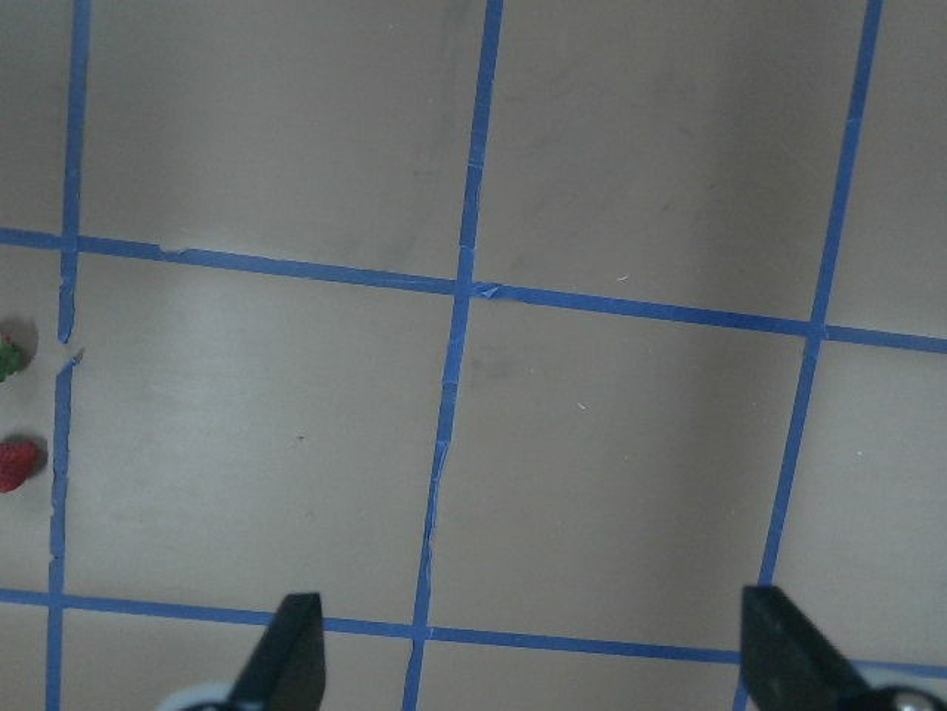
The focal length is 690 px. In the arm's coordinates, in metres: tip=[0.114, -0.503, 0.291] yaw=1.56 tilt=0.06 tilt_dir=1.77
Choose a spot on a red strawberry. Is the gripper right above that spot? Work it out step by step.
Red strawberry: pixel (21, 455)
Going straight down, the gripper lands at: (470, 405)
Error right in the picture ≈ -0.281 m
Error up in the picture ≈ -0.020 m
Picture right, in the arm's axes = (cos(yaw), sin(yaw)) = (cos(1.56), sin(1.56)) = (0.011, 1.000)
Picture up, in the arm's axes = (-sin(yaw), cos(yaw)) = (-1.000, 0.011)
Move = error right · picture right + error up · picture up = -0.281 · (0.011, 1.000) + (-0.020) · (-1.000, 0.011) = (0.017, -0.281) m
Goal = tip + move = (0.114, -0.503) + (0.017, -0.281) = (0.131, -0.784) m
Length of the move = √(0.017² + (-0.281)²) = 0.282 m
Lined up (within 0.02 m)? 0.282 ≥ 0.02, so no
